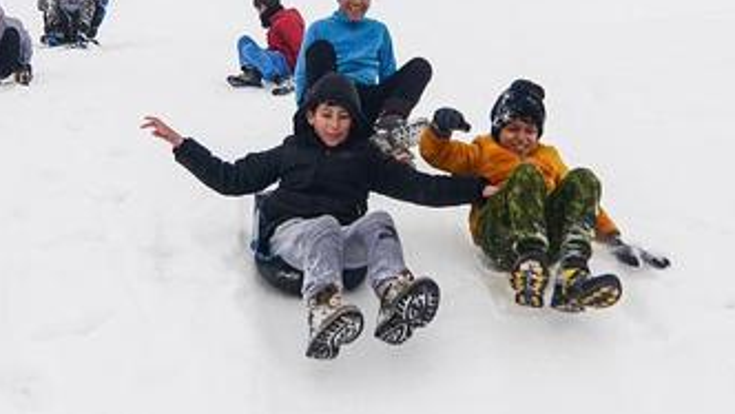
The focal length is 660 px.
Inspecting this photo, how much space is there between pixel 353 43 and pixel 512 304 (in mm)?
2801

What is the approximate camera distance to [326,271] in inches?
142

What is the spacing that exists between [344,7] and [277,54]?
277cm

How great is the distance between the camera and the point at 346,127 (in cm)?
423

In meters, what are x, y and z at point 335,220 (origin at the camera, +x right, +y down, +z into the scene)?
(-0.19, 0.08, 4.06)

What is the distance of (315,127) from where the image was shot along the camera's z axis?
4.25 metres

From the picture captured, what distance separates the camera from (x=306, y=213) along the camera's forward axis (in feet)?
13.5

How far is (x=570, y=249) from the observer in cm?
396

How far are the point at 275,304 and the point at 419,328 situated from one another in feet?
2.89

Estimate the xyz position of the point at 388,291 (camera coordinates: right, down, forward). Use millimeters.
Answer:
(95, 412, 3468)

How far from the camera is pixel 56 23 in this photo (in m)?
13.0

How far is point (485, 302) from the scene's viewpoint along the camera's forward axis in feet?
14.1

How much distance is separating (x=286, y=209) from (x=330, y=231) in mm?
394

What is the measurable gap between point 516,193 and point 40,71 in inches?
322

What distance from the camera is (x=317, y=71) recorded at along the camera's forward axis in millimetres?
5775

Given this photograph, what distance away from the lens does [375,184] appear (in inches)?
171

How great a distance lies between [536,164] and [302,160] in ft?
4.66

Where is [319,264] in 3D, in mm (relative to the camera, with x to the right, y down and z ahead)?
(-256, 309, 3655)
